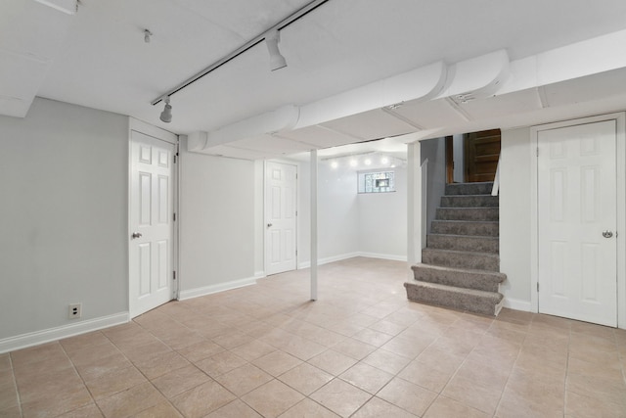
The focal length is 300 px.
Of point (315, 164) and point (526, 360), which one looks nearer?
point (526, 360)

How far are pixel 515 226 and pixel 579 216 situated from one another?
0.61 meters

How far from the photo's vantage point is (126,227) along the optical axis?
3416mm

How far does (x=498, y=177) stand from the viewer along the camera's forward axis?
13.9ft

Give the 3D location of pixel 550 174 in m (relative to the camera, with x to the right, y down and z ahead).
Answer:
(2.81, -0.41, 3.51)

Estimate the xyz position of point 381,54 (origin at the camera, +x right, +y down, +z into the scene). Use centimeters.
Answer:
(47, -105, 201)

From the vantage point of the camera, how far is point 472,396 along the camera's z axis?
2.00m

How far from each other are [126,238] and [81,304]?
784 mm

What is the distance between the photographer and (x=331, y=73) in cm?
229

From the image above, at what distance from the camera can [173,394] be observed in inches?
80.5

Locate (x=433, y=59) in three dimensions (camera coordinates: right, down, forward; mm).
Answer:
(846, -1048, 2074)

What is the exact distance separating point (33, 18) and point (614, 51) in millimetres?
3152

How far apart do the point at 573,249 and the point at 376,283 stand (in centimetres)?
264

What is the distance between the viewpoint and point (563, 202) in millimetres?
3422

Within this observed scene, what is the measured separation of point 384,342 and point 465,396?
35.1 inches

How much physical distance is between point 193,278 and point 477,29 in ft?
14.0

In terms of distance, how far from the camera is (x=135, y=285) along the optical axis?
11.6ft

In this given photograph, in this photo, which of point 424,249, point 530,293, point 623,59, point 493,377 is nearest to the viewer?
point 623,59

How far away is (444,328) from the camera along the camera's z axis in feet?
10.3

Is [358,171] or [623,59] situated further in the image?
[358,171]

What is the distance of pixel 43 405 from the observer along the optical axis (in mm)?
1944

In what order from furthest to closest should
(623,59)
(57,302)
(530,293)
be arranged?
(530,293), (57,302), (623,59)
